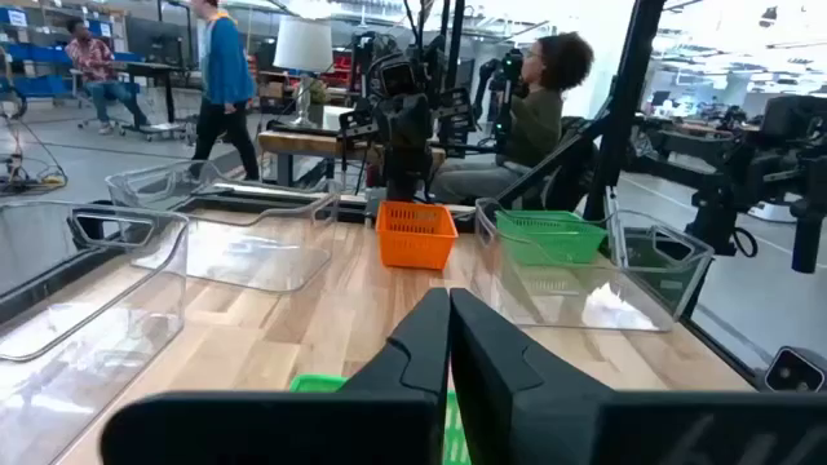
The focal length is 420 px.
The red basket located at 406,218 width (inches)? 4.2
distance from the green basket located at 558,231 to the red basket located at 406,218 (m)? 0.262
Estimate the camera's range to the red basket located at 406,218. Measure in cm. 67.0
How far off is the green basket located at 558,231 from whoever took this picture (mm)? 710
